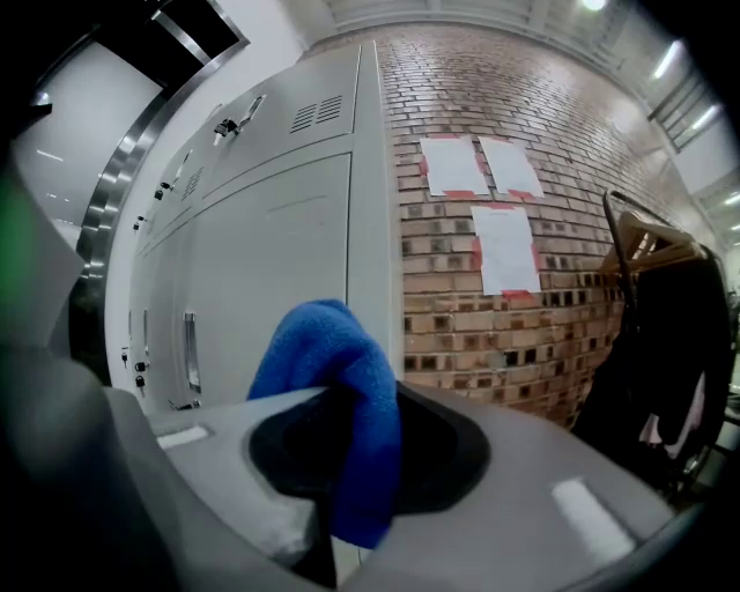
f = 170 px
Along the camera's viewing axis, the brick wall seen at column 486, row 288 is 19 in out.
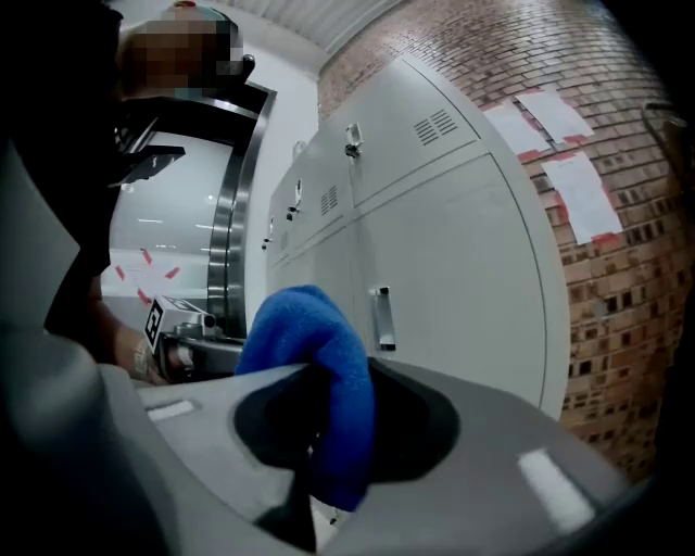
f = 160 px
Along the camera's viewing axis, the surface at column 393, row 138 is 11 in out.
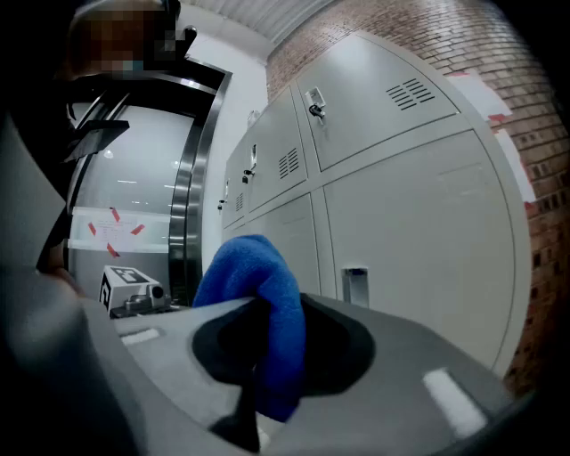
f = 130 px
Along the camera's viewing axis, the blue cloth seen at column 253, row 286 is 3 in out.
